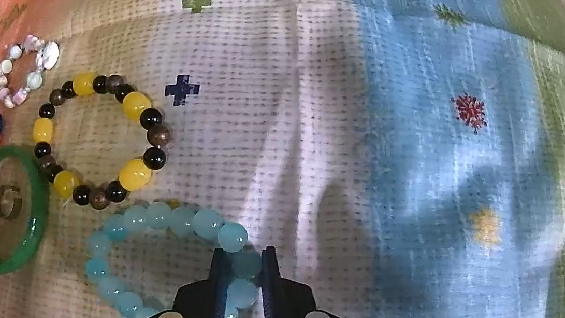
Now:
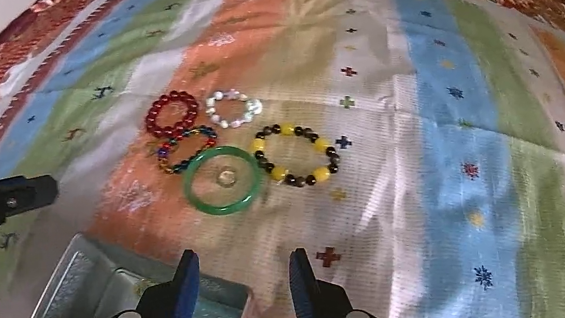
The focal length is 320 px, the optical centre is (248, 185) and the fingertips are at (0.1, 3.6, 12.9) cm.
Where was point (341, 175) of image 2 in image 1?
[175, 170]
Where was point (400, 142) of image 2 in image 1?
[313, 64]
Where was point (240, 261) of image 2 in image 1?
out of view
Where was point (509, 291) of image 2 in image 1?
out of view
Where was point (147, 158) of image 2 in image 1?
out of view
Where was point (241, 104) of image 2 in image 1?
[35, 57]
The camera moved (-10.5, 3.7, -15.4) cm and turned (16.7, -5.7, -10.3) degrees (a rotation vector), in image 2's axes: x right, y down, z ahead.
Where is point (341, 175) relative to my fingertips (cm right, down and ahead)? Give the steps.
Same point in image 1: (175, 170)
Lens distortion: small
Without the rotation = (175, 170) rotated by (-16.7, 5.7, 10.3) degrees = (202, 254)
Disparity in x = 202 − 341 = -139 px
Pixels from centre = 202 − 248 = -46 px
Depth = (focal length × move right − pixels from centre × move ahead) ÷ disparity = (320 × (-10.5) − (-46) × (-15.4)) ÷ (-139) = (-3360 − 708.4) ÷ (-139) = -4068.4 ÷ (-139) = 29.3 cm
Right of the camera ≈ 8.7 cm
Down from the camera ≈ -0.9 cm
From the fingertips = (right, down, depth) − fingertips = (8.7, -0.9, 29.3) − (0.1, 3.6, 12.9) = (8.6, -4.5, 16.4) cm
If I closed now, would that point be between the fingertips? no
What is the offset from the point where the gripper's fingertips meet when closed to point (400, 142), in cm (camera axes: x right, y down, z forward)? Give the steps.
Same point in image 1: (313, 64)
Lens distortion: too large to triangulate
Depth ≈ 29.8 cm
Right of the camera ≈ 15.5 cm
Down from the camera ≈ -4.3 cm
From the fingertips = (right, down, depth) − fingertips = (15.5, -4.3, 29.8) − (0.1, 3.6, 12.9) = (15.4, -7.9, 16.9) cm
If I closed now, would that point be between the fingertips? no
